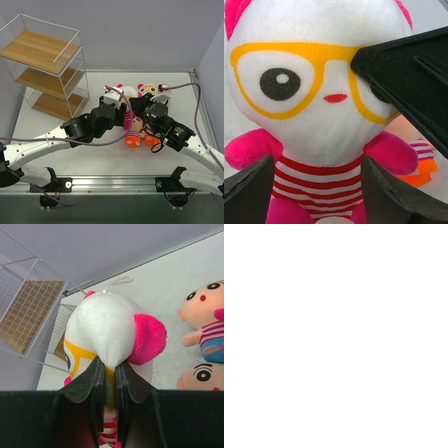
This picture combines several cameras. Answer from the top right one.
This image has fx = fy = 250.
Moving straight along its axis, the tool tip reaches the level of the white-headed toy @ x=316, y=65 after 0.031 meters.
